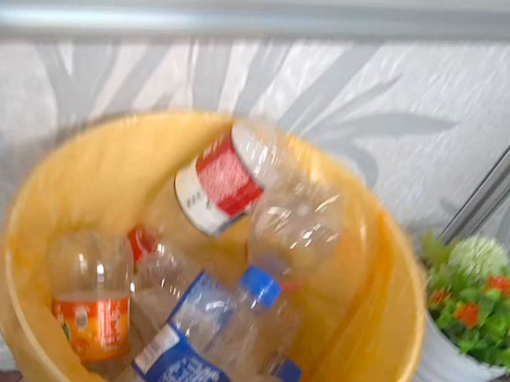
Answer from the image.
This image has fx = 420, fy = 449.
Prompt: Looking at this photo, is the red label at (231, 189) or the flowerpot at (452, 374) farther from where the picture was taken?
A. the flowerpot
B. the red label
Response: A. the flowerpot

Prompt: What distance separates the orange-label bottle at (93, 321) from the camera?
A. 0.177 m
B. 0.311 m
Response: B. 0.311 m

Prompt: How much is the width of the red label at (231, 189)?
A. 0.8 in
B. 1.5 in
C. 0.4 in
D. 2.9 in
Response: B. 1.5 in

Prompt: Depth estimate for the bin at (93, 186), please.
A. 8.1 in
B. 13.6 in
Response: B. 13.6 in

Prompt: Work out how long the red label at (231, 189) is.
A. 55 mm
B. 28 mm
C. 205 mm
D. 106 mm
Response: A. 55 mm

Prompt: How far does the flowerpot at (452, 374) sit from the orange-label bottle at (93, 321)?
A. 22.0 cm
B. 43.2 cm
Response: B. 43.2 cm

